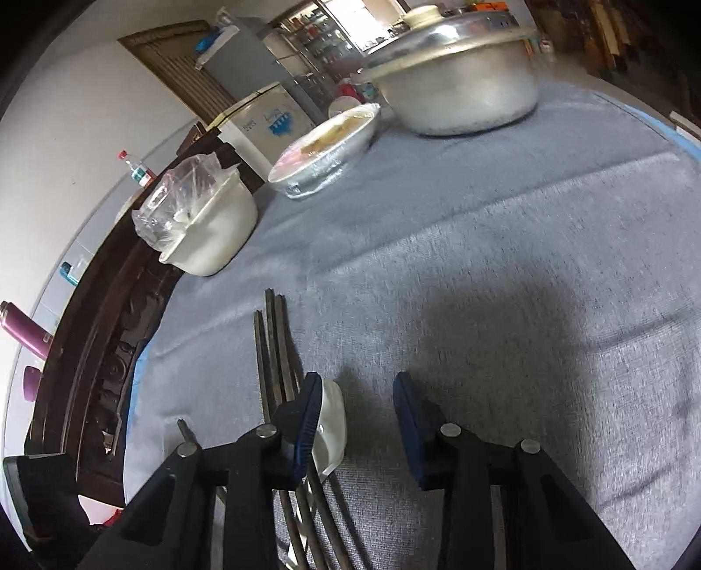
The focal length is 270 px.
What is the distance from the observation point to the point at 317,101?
2.06m

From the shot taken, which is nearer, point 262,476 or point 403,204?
point 262,476

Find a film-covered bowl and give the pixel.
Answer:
[324, 154]

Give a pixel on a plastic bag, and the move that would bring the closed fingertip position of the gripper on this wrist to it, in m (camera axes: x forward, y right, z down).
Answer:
[169,200], offset (0.132, -0.235, -0.174)

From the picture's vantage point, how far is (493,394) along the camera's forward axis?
89 mm

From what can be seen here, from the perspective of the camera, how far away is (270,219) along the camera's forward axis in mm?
302

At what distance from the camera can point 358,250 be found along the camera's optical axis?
0.581 feet

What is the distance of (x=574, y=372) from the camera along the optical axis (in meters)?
0.07

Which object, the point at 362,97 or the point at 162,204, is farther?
the point at 362,97

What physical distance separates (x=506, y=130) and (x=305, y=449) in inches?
10.10

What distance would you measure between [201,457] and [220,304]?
0.22 m

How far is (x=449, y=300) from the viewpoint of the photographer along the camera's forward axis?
121 millimetres

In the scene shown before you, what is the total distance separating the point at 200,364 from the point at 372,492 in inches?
8.04

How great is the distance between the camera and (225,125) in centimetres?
112.3

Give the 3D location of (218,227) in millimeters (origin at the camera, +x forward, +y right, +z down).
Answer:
(307, -177, -107)

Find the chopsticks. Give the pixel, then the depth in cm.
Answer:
(274,351), 16.7 cm

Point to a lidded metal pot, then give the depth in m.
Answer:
(460, 88), 0.159 m

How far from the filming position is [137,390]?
0.31 m

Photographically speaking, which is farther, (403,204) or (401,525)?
(403,204)

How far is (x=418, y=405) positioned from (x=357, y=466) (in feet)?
0.14

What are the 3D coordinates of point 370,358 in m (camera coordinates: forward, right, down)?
(0.129, 0.007, 0.023)
